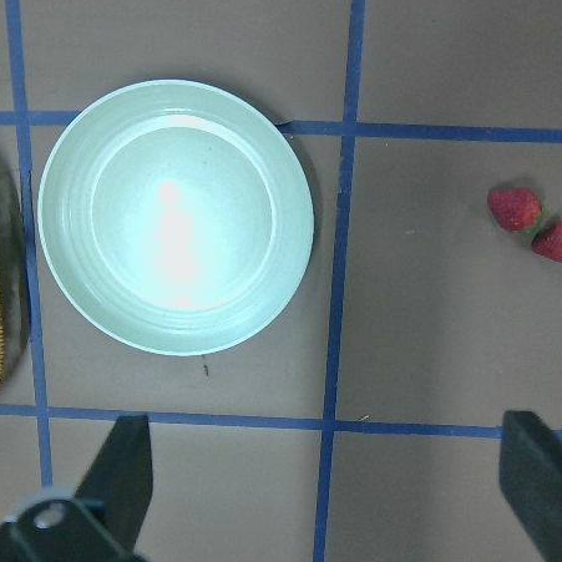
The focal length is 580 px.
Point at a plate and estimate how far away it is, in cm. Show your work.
Position in the image: (177, 216)
Edge pixels: (75, 117), (274, 316)
Apparent size = √((274 - 75)² + (316 - 117)²) = 281 px
True size ≈ 19.7 cm
Distance from the camera = focal length · true size / apparent size = 580 · 19.7 / 281 = 40.7 cm
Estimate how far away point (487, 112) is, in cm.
41.5
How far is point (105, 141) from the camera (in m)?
0.412
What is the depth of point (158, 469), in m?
0.497
